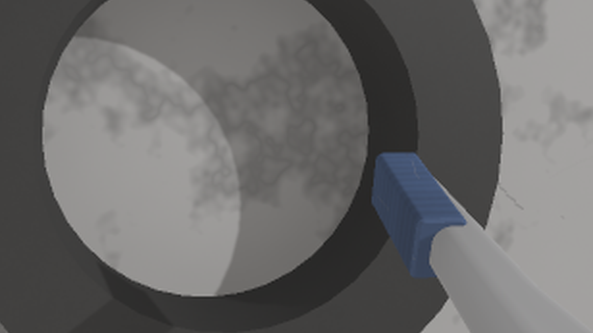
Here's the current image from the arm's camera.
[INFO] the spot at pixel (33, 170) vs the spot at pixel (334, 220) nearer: spot at pixel (33, 170)
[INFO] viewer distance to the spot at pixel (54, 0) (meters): 0.114
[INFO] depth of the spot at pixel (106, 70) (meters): 0.141
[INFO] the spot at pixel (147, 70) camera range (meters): 0.144
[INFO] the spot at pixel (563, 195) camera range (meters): 0.179
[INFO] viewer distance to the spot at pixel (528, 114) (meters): 0.174
